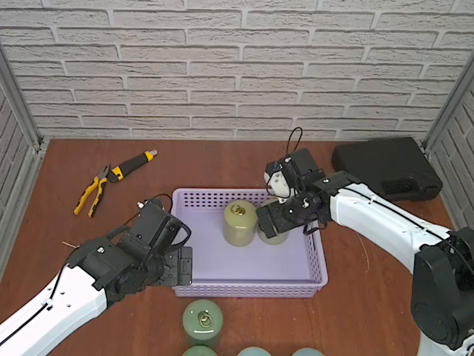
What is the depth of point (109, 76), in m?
1.103
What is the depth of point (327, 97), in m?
1.149
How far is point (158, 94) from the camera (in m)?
1.147
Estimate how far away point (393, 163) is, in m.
1.115
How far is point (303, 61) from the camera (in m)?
1.064
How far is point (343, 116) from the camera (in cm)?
120.4
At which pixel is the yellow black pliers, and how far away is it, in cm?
(100, 179), 111.4 cm
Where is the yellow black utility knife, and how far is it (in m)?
(117, 173), 1.128 m
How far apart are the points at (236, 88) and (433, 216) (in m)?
0.615
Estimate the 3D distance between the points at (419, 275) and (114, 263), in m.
0.381
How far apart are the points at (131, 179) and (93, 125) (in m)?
0.218
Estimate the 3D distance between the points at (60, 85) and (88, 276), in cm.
76.2
